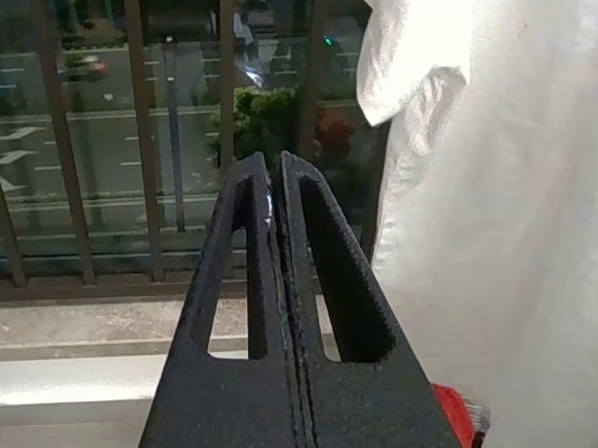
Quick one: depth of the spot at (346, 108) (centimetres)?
102.4 centimetres.
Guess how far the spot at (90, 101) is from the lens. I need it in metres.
0.941 metres.
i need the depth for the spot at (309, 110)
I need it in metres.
1.008 metres.
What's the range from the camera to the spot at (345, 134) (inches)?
41.7 inches.
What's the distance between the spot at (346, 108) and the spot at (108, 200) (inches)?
17.4 inches.
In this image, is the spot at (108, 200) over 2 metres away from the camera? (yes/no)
No.
